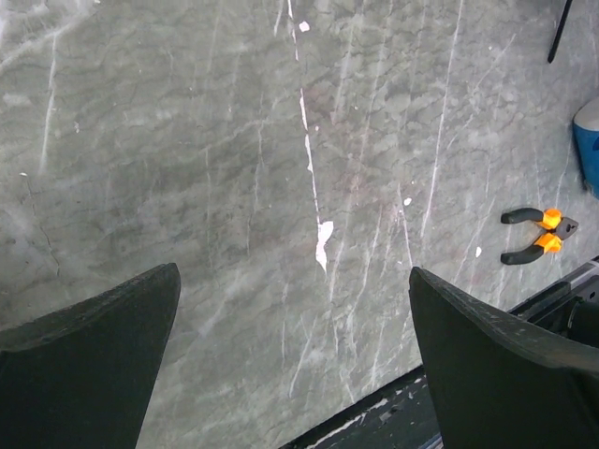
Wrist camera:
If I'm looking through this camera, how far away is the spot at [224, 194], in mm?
approximately 223 millimetres
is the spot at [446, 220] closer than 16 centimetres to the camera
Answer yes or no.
no
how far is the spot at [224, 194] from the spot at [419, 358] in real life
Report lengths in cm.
approximately 21.3 centimetres
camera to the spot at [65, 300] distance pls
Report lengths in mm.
approximately 184 millimetres
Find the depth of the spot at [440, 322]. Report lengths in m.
approximately 0.115 metres
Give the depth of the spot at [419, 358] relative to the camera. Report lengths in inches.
approximately 12.8 inches
